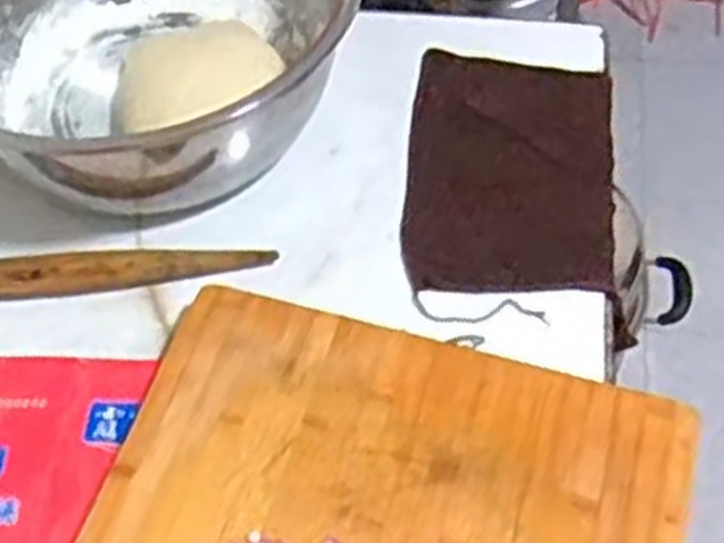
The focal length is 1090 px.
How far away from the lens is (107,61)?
40.66 inches

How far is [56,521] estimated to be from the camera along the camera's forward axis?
2.440 feet

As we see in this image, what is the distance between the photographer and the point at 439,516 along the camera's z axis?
2.348 feet

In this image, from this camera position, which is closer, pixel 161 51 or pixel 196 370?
pixel 196 370

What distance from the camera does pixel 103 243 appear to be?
0.890 meters

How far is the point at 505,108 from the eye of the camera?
3.191 feet

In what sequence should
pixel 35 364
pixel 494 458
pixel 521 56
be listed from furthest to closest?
pixel 521 56 → pixel 35 364 → pixel 494 458

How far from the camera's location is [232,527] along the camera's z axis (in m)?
0.709

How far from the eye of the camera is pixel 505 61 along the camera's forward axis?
101.4 centimetres

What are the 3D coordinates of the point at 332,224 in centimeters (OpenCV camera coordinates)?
(-2.4, -3.9, 89.7)

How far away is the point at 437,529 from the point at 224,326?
0.216 metres

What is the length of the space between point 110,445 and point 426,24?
499 mm

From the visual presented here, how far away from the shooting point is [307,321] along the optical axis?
0.804 m

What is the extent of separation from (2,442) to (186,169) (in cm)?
24.9

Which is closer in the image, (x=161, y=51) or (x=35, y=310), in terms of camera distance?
(x=35, y=310)

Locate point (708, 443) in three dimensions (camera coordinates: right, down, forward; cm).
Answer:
(47.9, 23.7, 152.3)

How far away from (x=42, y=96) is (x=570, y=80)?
491 mm

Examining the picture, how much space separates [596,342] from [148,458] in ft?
1.131

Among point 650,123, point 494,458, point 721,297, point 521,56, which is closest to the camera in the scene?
point 494,458

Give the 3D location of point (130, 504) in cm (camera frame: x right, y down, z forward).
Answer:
(-15.0, 15.1, 71.2)

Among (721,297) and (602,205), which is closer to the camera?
(602,205)

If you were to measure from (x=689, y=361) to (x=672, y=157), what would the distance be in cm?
43.7

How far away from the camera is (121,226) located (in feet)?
2.953
